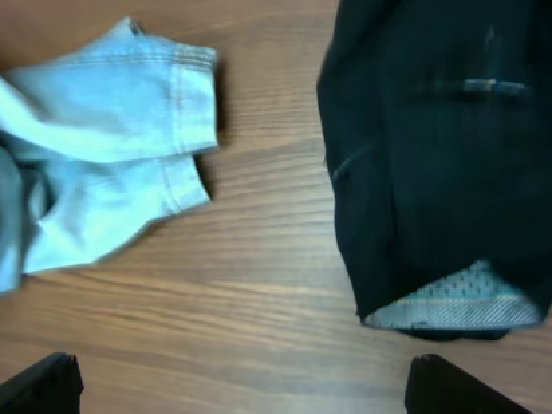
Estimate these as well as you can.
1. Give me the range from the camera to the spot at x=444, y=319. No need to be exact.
0.29 meters
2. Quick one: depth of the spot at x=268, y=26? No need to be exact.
0.36 meters
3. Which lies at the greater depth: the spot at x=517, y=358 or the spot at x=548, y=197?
The spot at x=517, y=358
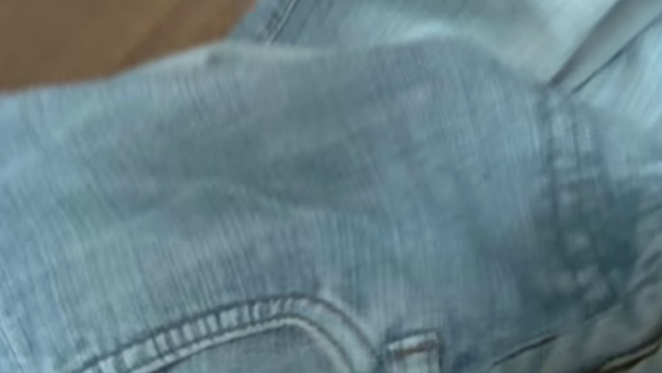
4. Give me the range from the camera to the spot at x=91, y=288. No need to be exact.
0.18 meters
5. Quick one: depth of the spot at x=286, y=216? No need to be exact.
0.16 meters
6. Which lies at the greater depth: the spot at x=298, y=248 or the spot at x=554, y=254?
The spot at x=298, y=248
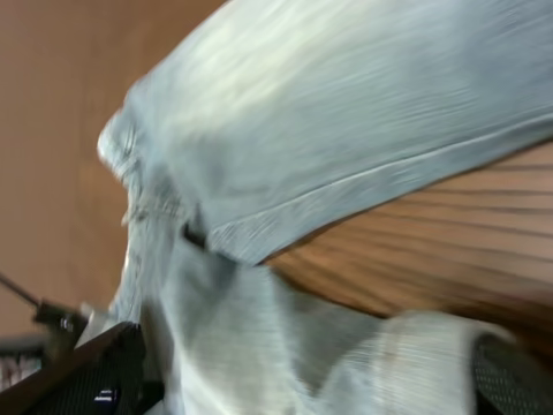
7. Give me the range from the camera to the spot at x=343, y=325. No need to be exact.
0.20 meters
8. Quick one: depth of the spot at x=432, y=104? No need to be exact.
0.17 meters
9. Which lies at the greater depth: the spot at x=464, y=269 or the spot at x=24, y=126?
The spot at x=24, y=126
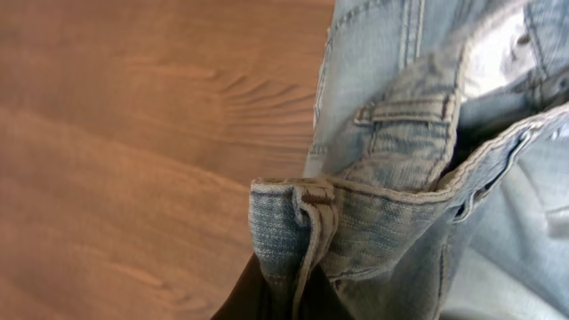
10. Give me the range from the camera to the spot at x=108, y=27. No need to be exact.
0.40 meters
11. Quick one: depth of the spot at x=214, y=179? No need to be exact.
0.35 meters
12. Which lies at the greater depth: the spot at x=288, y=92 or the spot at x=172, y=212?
The spot at x=172, y=212
